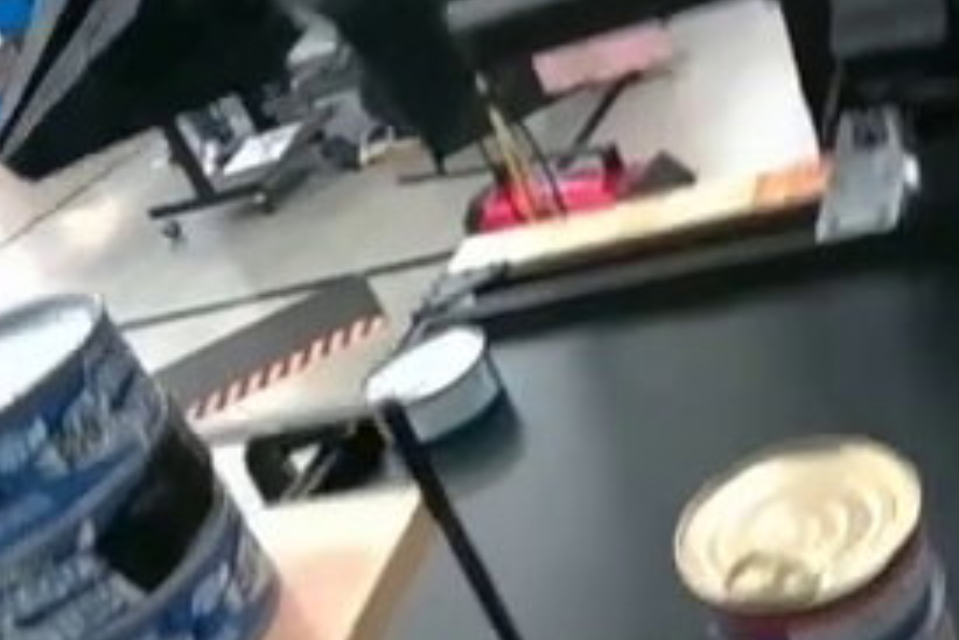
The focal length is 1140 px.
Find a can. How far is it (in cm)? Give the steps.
Pixel: (806, 557)
Endpoints: (716, 621), (936, 561)
Apparent size = sqrt((936 - 716)^2 + (621 - 561)^2) = 228 px
True size: about 7.6 cm
Distance from the camera = focal length * true size / apparent size = 1140 * 7.6 / 228 = 38.0 cm
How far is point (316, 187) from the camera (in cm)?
445.2
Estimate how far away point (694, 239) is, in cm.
76.1
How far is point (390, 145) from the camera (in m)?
4.495
